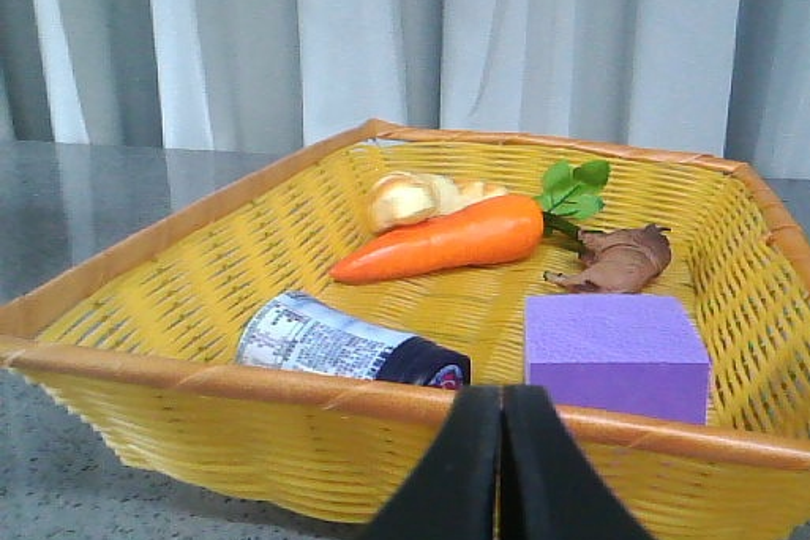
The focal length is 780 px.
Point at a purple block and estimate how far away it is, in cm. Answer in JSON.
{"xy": [626, 354], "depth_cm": 26.1}
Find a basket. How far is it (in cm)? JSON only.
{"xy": [128, 338], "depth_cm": 29.3}
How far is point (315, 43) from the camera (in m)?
0.728
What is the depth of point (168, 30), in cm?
73.7
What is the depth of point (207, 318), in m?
0.341
